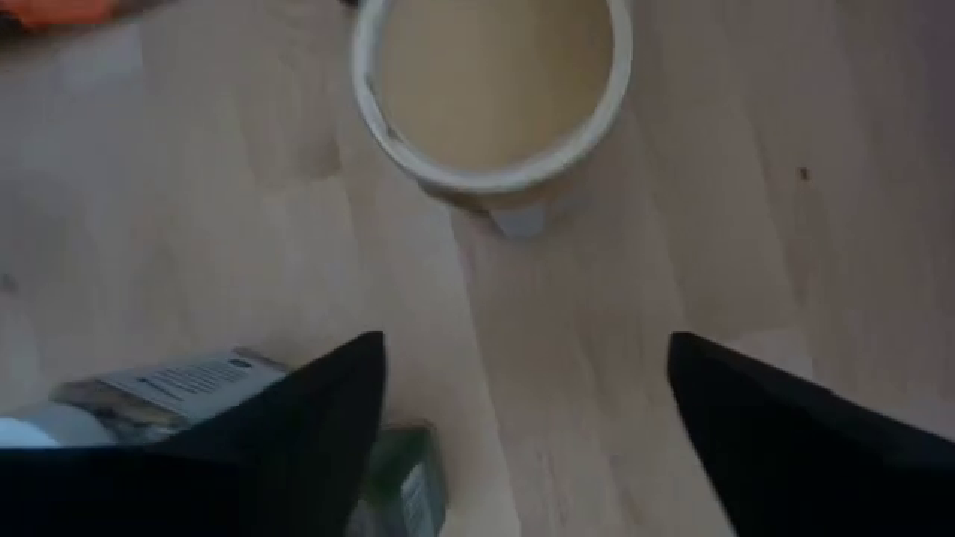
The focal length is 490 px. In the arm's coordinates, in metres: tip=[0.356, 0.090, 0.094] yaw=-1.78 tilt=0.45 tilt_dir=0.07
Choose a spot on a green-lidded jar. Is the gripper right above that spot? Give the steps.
Green-lidded jar: pixel (399, 512)
Going straight down, the gripper lands at: (536, 330)
Gap right in the image ≈ -0.040 m
Gap up in the image ≈ -0.051 m
Image right, in the arm's axes = (cos(yaw), sin(yaw)) = (cos(-1.78), sin(-1.78)) = (-0.208, -0.978)
Image up, in the arm's axes = (-sin(yaw), cos(yaw)) = (0.978, -0.208)
Move = gap right × image right + gap up × image up = -0.040 × (-0.208, -0.978) + (-0.051) × (0.978, -0.208) = (-0.042, 0.050) m
Goal = tip + move = (0.356, 0.090) + (-0.042, 0.050) = (0.314, 0.140) m
Length of the move = √((-0.042)² + 0.050²) = 0.065 m
Lined up (within 0.02 m)? 0.065 ≥ 0.02, so no
